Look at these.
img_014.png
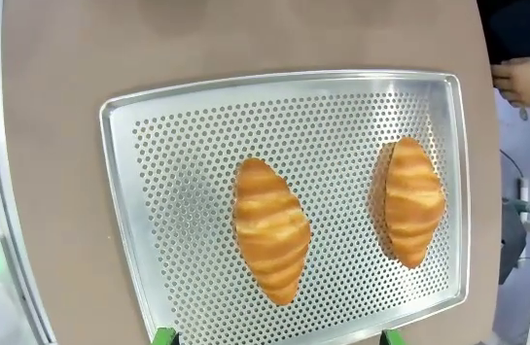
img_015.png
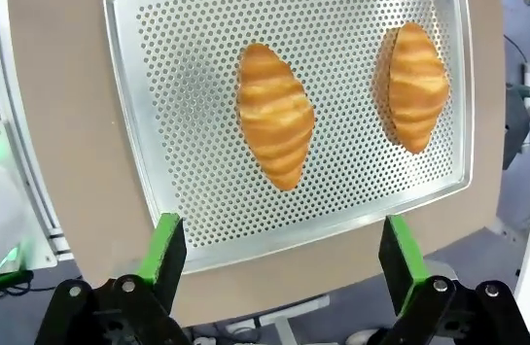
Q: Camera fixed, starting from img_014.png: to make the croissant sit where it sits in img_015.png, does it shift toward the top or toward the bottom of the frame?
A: toward the top
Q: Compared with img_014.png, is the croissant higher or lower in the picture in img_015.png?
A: higher
